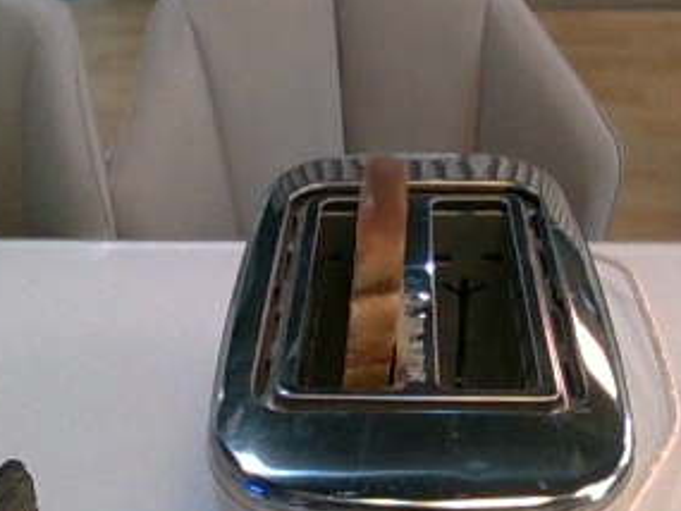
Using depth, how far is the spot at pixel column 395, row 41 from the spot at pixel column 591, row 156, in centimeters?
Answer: approx 22.5cm
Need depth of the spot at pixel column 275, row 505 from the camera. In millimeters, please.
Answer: 307mm.
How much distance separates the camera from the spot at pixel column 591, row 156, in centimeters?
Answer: That's 92.2cm.
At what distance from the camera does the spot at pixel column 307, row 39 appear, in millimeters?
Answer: The depth is 953mm.
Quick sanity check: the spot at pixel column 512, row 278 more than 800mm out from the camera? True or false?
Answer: false
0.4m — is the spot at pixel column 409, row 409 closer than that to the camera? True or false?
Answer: true
